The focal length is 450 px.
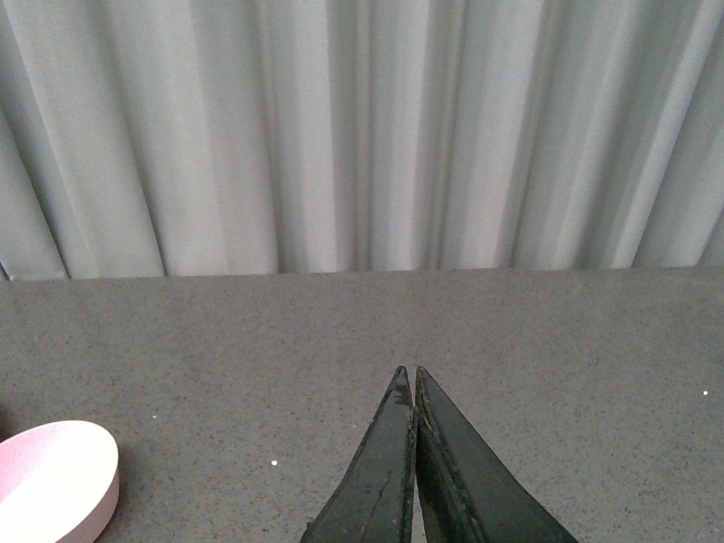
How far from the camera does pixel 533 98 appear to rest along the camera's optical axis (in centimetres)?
60.4

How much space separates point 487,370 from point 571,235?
32.2cm

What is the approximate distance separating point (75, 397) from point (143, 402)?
7.7cm

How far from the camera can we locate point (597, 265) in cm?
75.6

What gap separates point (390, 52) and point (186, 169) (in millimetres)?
310

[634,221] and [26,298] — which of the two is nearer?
[26,298]

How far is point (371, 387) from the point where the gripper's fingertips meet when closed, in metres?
0.404

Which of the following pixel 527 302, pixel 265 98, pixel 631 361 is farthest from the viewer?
pixel 527 302

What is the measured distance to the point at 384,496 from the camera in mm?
64

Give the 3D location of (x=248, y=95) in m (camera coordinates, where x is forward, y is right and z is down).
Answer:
(0.569, -0.145, -0.230)

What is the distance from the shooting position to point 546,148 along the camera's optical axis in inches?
26.23

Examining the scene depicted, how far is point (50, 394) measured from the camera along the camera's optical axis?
48.5cm

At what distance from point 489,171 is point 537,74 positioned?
0.139m

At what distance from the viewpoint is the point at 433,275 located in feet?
2.320

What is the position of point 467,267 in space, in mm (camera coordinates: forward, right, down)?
(743, 173, -16)

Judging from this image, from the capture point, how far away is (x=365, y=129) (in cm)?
63.2

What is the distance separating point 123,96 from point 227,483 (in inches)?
19.01

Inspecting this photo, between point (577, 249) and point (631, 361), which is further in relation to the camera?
point (577, 249)

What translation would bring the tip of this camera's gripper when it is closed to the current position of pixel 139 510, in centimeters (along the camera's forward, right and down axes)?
(27.0, -19.3, 17.2)

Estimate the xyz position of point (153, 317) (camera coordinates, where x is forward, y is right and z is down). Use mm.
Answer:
(602, -281, 54)

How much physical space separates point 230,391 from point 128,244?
31.6 centimetres

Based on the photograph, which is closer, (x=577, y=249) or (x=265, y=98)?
(x=265, y=98)

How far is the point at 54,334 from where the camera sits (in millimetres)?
572

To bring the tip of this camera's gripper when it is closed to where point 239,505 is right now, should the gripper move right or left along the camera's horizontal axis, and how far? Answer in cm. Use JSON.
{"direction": "left", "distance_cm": 11.1}

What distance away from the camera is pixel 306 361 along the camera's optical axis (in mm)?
529

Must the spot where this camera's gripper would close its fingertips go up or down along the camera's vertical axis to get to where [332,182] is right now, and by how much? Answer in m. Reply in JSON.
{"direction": "up", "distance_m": 0.154}

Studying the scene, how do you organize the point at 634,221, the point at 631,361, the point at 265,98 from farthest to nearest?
the point at 634,221 → the point at 265,98 → the point at 631,361
